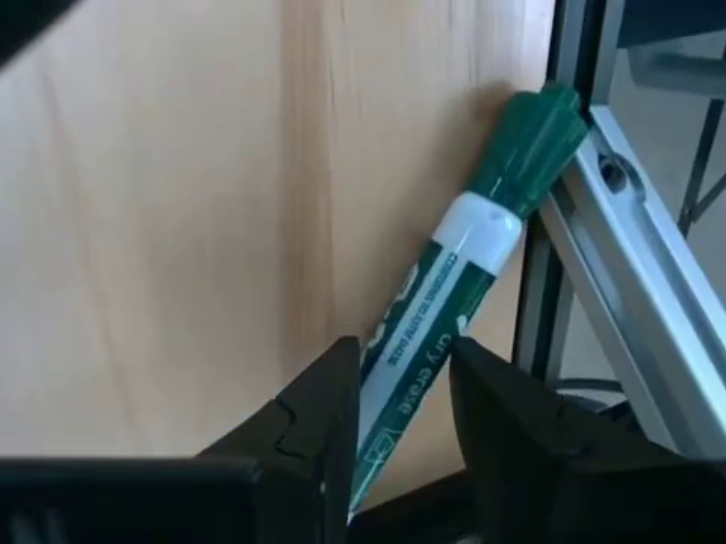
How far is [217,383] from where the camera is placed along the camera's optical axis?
104mm

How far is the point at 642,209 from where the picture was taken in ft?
0.370

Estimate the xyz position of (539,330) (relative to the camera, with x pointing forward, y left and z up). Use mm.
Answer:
(142, -51, -17)

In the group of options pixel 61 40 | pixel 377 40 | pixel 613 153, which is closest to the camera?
pixel 61 40

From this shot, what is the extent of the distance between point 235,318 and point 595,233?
0.275 feet

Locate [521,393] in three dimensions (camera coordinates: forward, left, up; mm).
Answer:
(77, -25, -19)

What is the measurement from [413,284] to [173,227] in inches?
1.94

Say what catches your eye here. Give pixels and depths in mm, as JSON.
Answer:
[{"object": "green marker", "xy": [459, 327], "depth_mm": 104}, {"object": "metal rail", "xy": [648, 327], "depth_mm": 106}]

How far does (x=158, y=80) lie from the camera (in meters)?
0.079

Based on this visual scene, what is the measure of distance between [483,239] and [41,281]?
82 millimetres

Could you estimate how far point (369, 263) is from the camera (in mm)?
110

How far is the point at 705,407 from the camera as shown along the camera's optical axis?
9.8 centimetres

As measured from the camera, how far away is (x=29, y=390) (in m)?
0.088

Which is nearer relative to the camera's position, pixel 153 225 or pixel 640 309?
pixel 153 225

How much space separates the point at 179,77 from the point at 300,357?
0.062 meters

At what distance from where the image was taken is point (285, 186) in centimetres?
9.5

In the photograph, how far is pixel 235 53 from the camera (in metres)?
0.082
